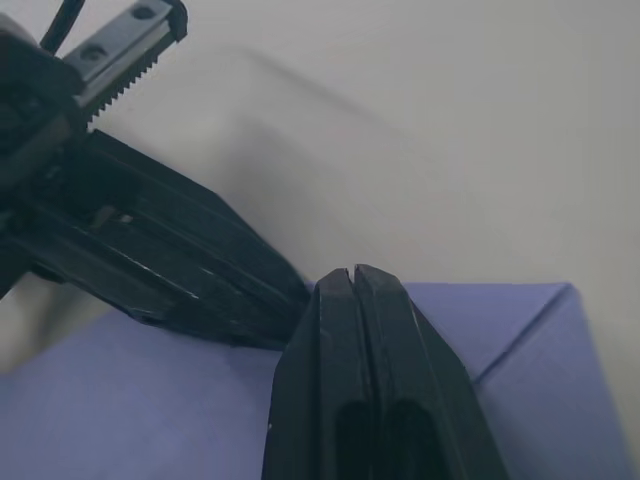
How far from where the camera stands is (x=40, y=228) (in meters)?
0.090

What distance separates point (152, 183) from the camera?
97 mm

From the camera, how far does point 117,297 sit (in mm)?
84

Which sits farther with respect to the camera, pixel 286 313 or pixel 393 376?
pixel 286 313

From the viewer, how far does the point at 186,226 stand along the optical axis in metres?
0.091

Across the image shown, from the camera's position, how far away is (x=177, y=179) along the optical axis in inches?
3.86

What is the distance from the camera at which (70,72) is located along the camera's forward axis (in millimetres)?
95

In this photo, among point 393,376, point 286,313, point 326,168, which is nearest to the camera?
point 393,376

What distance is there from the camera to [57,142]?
0.092 m

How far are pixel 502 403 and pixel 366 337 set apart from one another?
0.114 feet

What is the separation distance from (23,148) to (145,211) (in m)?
0.028

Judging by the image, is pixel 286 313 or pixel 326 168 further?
pixel 326 168

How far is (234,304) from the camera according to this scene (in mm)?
84

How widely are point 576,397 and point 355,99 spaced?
120 millimetres

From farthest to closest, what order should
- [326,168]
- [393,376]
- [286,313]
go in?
[326,168] → [286,313] → [393,376]

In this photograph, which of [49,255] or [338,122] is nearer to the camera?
[49,255]

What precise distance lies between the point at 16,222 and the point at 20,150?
16 millimetres

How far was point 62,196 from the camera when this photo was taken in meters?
0.093

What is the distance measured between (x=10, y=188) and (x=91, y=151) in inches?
0.82

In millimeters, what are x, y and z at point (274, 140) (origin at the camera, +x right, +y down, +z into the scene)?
(-17, -36, 147)

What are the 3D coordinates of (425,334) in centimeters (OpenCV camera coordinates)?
(1.8, 1.7, 6.8)

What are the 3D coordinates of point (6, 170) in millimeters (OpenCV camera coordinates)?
(-67, -14, 82)

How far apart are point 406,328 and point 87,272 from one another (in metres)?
0.070
